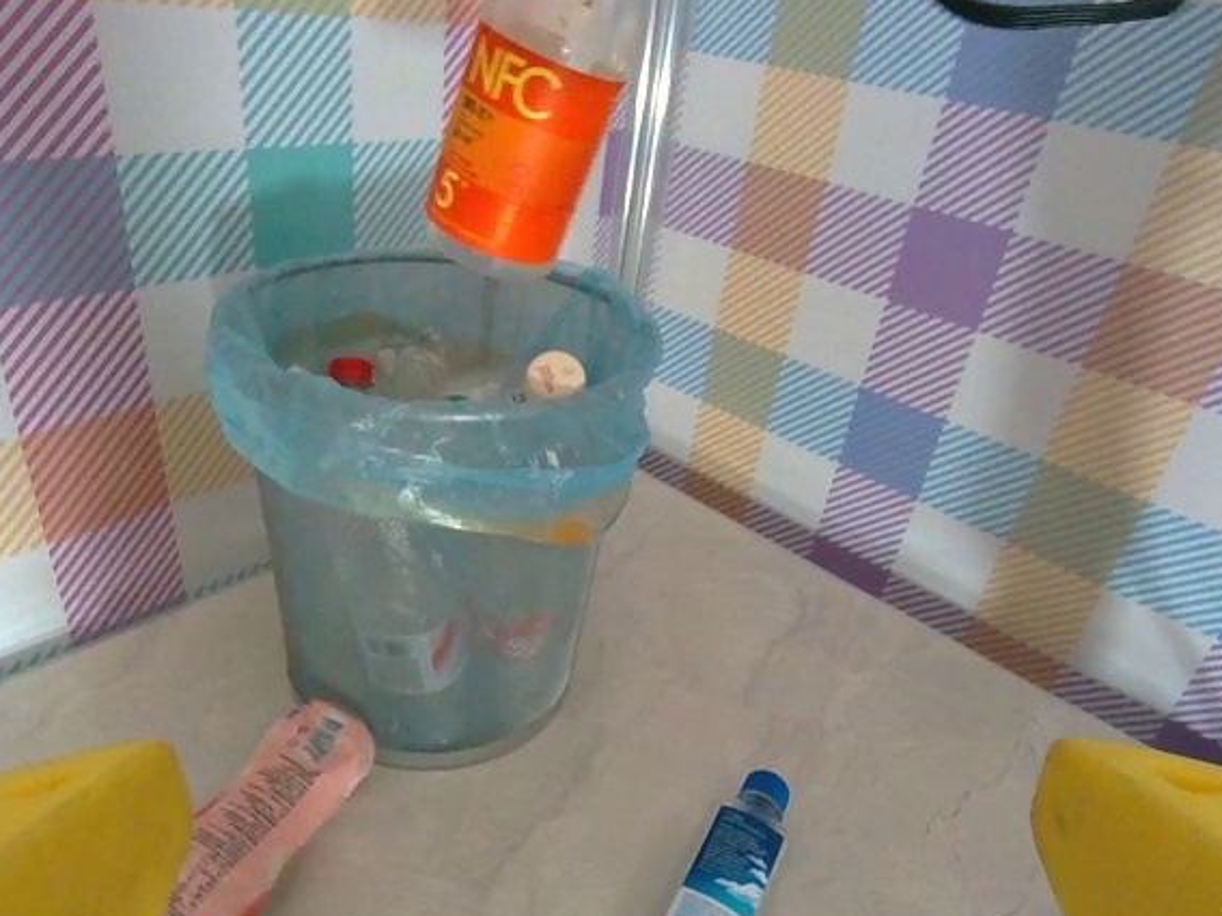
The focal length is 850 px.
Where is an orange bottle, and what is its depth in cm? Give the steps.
Location: (561, 31)
Edges: (464, 78), (608, 121)
Size in pixels = sqrt((608 - 464)**2 + (121 - 78)**2) = 150 px
Actual size ~ 5.6 cm
Distance = focal length * actual size / size in pixels = 850 * 5.6 / 150 = 31.7 cm
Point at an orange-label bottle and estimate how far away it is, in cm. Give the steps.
Location: (526, 128)
Edges: (478, 249), (549, 59)
Size in pixels = sqrt((549 - 478)**2 + (249 - 59)**2) = 203 px
Actual size ~ 7.4 cm
Distance = focal length * actual size / size in pixels = 850 * 7.4 / 203 = 31.0 cm
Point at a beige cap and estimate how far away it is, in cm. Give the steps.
Location: (557, 376)
Edges: (526, 375), (585, 375)
Size in pixels = 585 - 526 = 59 px
Actual size ~ 3.2 cm
Distance = focal length * actual size / size in pixels = 850 * 3.2 / 59 = 46.1 cm
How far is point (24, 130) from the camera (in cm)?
49.1
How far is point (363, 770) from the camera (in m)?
0.52
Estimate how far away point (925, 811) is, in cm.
58.7
